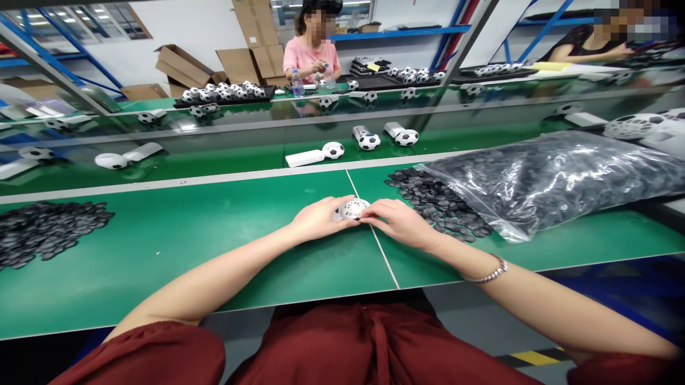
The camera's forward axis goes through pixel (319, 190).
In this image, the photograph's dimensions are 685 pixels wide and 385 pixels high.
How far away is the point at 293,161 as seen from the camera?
1.542ft

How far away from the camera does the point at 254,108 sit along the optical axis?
1.01 m

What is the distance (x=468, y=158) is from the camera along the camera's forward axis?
382 mm

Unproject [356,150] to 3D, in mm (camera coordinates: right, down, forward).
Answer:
(129, -185, 582)

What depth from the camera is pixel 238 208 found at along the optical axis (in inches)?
14.81

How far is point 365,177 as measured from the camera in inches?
17.24

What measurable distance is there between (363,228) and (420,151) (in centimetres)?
39.8

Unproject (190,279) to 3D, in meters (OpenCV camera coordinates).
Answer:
(-0.154, 0.142, 0.199)

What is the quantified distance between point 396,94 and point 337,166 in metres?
0.76

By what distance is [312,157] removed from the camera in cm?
48.3

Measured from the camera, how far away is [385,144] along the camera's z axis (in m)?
0.60

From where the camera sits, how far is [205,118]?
2.708 ft

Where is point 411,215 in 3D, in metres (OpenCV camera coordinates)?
(0.136, 0.050, 0.246)

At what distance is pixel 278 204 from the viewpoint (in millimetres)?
379
